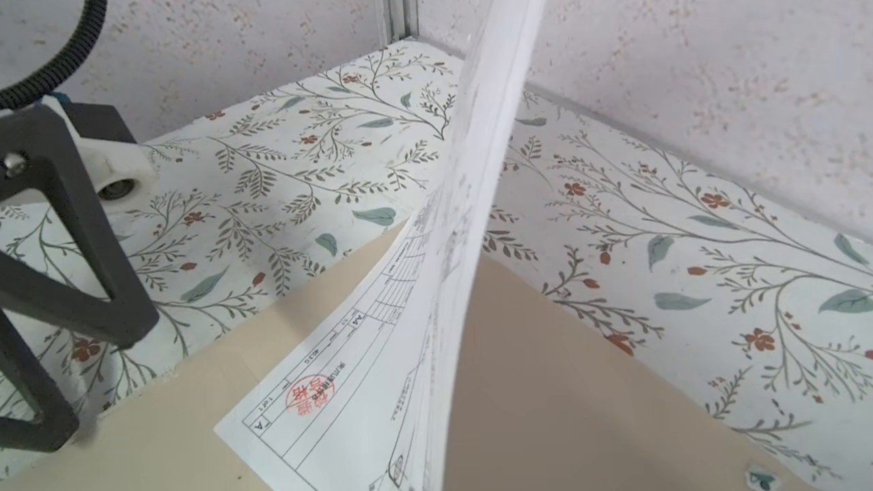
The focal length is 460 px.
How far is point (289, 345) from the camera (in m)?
0.25
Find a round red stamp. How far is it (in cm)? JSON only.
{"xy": [311, 393], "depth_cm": 23.1}
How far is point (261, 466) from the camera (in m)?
0.21
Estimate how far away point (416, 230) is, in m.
0.30
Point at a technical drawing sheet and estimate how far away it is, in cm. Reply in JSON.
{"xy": [338, 430], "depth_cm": 21.7}
